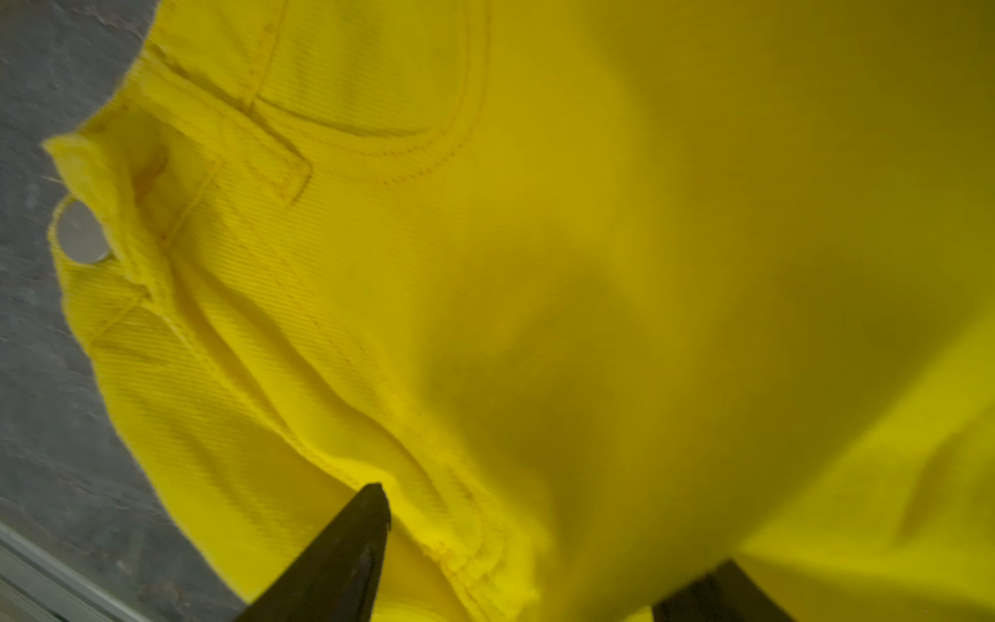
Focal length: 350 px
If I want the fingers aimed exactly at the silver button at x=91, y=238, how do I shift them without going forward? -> Left 13.2 centimeters / up 5.6 centimeters.
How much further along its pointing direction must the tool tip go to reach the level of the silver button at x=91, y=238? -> 4.7 centimeters.
